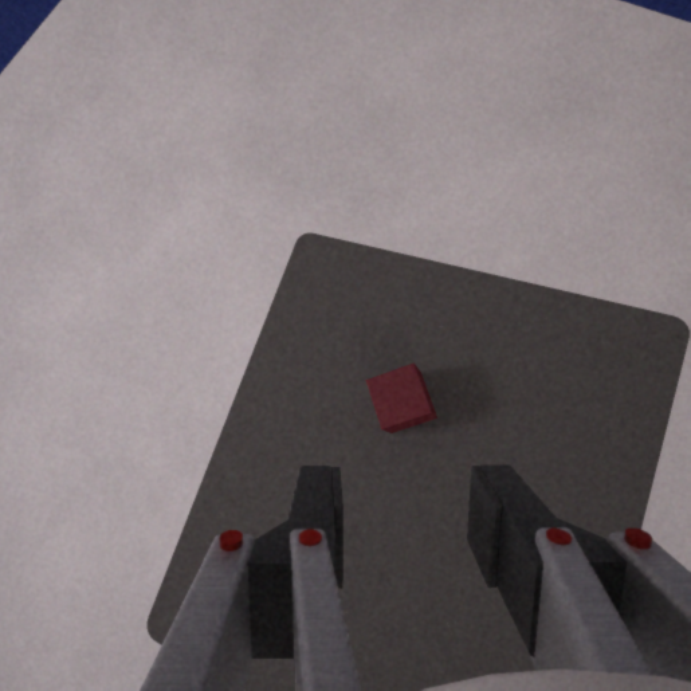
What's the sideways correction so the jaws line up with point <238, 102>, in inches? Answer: left by 3.1 inches
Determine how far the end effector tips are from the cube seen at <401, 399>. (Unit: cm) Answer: about 12.6 centimeters
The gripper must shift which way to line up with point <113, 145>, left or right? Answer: left
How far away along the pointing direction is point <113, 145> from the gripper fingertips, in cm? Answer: about 31.0 centimeters
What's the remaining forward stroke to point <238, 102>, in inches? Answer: about 11.3 inches
